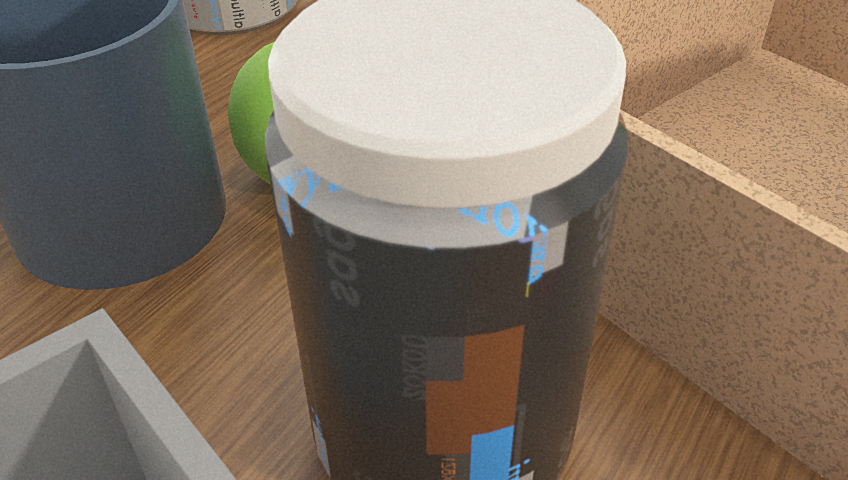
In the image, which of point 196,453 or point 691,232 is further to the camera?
point 691,232

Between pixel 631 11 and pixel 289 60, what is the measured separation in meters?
0.20

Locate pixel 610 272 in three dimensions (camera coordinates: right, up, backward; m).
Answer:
(0.061, -0.011, -0.275)

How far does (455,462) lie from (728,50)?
0.904ft

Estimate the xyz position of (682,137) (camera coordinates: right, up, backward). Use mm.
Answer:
(111, 44, -361)

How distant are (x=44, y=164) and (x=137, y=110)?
0.03 metres

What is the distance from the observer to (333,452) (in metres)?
0.22

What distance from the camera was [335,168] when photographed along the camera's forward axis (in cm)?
15.5

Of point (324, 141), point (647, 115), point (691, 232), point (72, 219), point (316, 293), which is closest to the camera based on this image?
point (324, 141)

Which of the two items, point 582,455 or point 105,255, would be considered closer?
point 582,455

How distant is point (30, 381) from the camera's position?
0.18m

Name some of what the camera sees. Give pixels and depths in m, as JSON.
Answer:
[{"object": "jar", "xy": [445, 227], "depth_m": 0.155}]

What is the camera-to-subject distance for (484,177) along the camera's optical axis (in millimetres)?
149

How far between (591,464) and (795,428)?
0.06m

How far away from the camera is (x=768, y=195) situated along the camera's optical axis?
0.22 meters

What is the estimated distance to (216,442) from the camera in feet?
0.83

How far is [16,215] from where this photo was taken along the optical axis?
0.28 m

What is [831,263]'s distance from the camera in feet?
0.68
